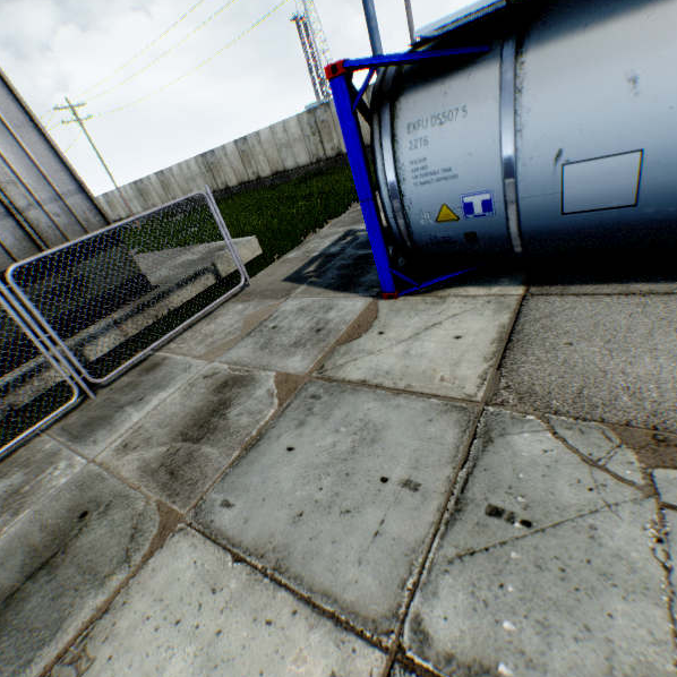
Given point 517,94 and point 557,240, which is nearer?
point 517,94

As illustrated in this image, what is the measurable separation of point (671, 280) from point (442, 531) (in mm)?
3799

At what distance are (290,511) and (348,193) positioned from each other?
13.5m

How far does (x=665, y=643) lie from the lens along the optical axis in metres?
1.73

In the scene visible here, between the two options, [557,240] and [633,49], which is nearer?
[633,49]

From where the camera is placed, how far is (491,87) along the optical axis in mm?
3622

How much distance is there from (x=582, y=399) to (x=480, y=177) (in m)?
2.50

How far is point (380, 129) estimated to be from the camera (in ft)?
14.3

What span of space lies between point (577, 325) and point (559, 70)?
238 centimetres

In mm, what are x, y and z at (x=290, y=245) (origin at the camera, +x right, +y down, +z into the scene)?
(-1369, -2636, 10185)

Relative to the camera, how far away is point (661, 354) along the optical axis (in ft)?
10.4

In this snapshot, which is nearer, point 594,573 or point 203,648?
point 594,573

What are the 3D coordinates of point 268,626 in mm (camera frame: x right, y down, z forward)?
(-438, 1800, 2256)

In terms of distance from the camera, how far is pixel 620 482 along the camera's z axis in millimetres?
2385

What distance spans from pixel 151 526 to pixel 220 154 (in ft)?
97.3

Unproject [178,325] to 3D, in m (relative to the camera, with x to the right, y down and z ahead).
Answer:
(-3.29, -0.27, 7.36)

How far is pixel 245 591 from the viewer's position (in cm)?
248

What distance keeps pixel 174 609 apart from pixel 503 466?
2.55 m

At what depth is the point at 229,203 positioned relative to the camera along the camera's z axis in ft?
74.4

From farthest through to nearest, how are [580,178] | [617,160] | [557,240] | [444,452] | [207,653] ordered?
[557,240] > [580,178] > [617,160] > [444,452] > [207,653]

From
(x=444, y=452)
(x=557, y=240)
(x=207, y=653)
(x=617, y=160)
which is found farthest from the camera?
(x=557, y=240)

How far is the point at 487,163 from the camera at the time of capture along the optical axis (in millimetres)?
3887

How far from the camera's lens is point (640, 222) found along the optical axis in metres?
3.63
